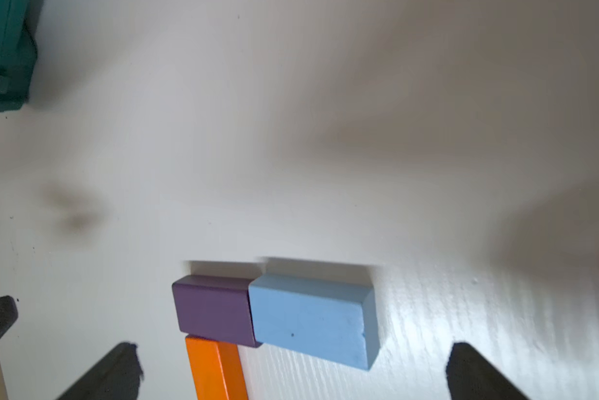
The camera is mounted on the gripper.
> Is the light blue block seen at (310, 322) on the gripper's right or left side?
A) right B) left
A
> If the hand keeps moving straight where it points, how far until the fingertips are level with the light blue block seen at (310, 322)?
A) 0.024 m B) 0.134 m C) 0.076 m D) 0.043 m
D
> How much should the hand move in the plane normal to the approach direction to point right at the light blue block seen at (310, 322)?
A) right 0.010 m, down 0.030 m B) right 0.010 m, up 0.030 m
A
